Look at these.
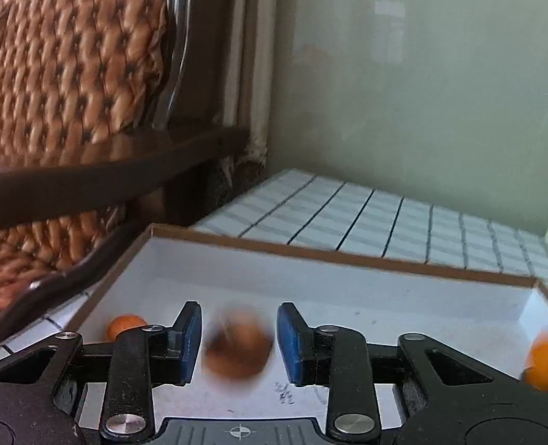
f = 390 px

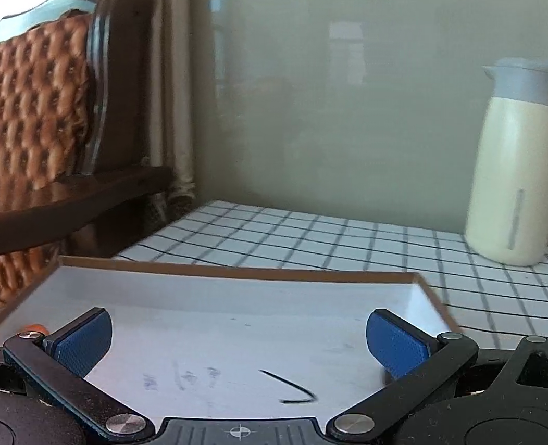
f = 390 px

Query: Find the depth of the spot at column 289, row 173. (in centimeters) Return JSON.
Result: {"value_cm": 67.4}
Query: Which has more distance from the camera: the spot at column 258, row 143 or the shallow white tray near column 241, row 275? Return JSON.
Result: {"value": "spot at column 258, row 143"}
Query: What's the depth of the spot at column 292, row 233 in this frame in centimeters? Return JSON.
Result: {"value_cm": 55.3}
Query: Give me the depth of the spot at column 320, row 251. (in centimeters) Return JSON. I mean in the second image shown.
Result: {"value_cm": 49.6}
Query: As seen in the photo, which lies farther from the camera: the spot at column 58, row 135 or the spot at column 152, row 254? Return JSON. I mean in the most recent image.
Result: {"value": "spot at column 58, row 135"}
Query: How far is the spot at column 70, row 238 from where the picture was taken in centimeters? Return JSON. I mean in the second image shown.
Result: {"value_cm": 53.8}
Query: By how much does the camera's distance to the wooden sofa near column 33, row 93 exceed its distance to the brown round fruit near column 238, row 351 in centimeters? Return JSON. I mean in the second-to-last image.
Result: {"value_cm": 43.6}
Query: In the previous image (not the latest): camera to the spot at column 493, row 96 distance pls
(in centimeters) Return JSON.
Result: {"value_cm": 50.9}
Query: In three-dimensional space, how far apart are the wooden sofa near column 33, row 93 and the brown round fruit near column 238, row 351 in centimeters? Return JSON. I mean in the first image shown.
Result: {"value_cm": 66.0}
